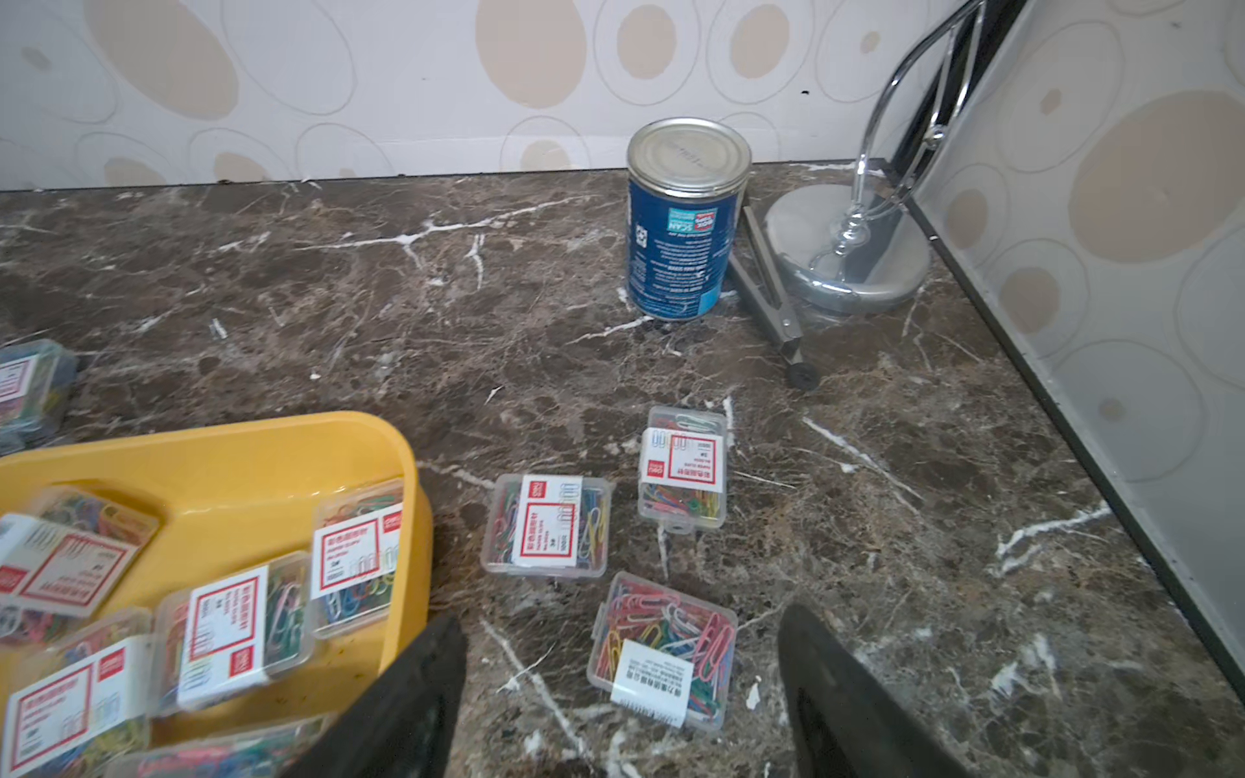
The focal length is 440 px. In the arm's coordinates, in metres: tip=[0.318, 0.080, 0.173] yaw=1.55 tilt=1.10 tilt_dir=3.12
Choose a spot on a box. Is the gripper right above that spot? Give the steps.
Box: at (666, 644)
Spot straight below the gripper: (624, 687)
Error right in the picture ≈ 0.021 m
Error up in the picture ≈ 0.017 m
Picture right, in the arm's axes = (cos(yaw), sin(yaw)) = (cos(1.55), sin(1.55)) = (0.021, 1.000)
Picture up, in the arm's axes = (-sin(yaw), cos(yaw)) = (-1.000, 0.021)
Move = error right × picture right + error up × picture up = 0.021 × (0.021, 1.000) + 0.017 × (-1.000, 0.021) = (-0.017, 0.021) m
New position = tip + move = (0.318, 0.080) + (-0.017, 0.021) = (0.301, 0.101) m
Distance to move = √((-0.017)² + 0.021²) = 0.027 m
Lined up (within 0.02 m)? 0.027 ≥ 0.02, so no
